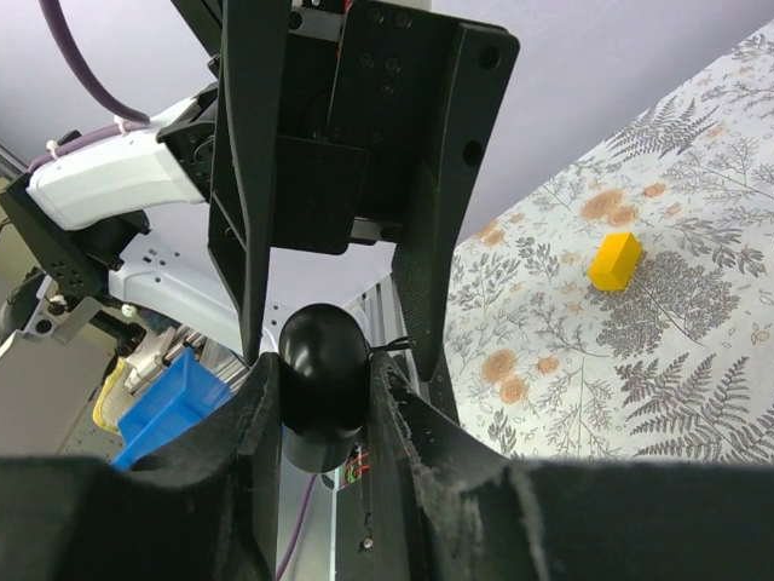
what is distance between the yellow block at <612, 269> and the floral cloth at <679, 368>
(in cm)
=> 11
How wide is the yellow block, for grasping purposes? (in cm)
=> 3
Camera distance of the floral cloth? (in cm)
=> 39
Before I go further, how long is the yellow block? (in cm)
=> 6
